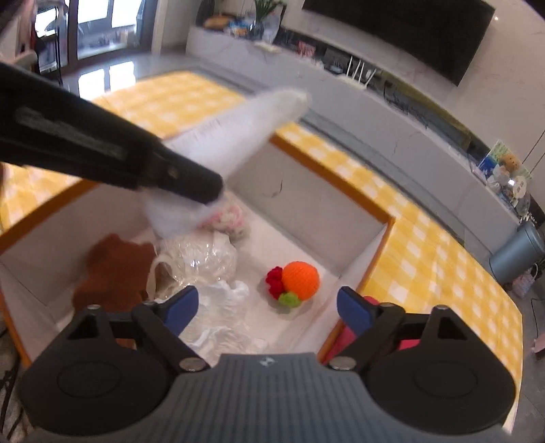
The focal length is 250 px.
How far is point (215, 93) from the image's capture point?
1.761ft

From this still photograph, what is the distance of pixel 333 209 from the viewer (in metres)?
0.257

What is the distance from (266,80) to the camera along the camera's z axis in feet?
5.422

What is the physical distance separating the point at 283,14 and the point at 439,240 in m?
1.991

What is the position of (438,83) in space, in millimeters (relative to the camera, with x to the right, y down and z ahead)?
(1067, -918, 1154)

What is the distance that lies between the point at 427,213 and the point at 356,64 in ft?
3.522

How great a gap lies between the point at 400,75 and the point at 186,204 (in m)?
1.779

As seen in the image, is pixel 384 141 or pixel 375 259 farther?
pixel 384 141

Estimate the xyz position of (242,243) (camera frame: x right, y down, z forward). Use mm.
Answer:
(-30, 17, 291)

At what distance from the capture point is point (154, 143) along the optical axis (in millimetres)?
89

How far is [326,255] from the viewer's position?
29.5cm

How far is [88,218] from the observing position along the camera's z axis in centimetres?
18.8

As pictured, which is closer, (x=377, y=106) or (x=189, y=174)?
(x=189, y=174)

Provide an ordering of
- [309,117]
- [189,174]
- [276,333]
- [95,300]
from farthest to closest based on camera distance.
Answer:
1. [309,117]
2. [276,333]
3. [95,300]
4. [189,174]

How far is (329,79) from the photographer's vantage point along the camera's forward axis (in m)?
1.395

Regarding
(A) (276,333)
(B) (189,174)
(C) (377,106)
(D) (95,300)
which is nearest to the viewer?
(B) (189,174)

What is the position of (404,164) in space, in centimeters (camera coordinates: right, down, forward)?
(84.1, -40.0, 139.6)

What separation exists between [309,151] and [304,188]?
0.229m

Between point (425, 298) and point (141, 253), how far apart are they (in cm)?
36.4

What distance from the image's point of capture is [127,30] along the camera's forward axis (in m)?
1.688

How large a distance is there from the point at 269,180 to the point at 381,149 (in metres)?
1.425

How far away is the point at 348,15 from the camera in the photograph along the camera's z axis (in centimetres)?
115.8

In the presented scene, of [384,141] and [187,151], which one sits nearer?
[187,151]
